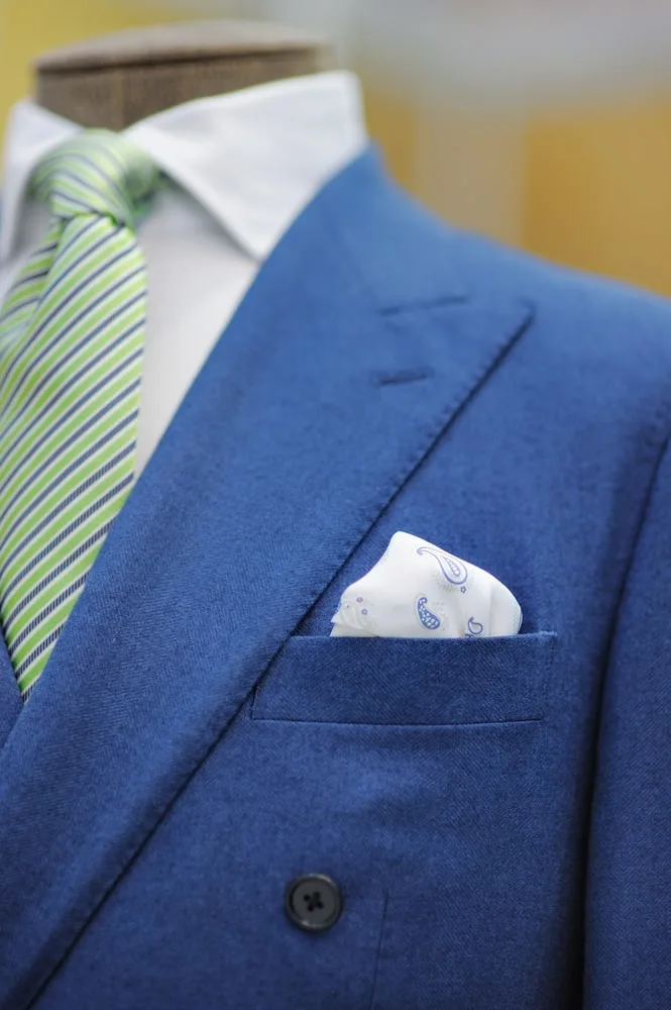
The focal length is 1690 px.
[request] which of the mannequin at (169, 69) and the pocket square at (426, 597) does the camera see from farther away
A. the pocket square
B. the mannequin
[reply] B. the mannequin
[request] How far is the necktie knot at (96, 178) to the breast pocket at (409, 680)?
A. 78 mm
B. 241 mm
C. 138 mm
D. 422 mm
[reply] B. 241 mm
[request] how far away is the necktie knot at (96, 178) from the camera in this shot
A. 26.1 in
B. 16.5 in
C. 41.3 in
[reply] A. 26.1 in
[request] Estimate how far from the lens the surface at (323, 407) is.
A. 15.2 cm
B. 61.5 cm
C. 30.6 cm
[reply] B. 61.5 cm
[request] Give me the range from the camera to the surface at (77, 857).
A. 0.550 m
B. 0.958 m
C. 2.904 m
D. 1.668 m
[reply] A. 0.550 m
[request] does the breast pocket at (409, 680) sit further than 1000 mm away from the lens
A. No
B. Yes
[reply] A. No
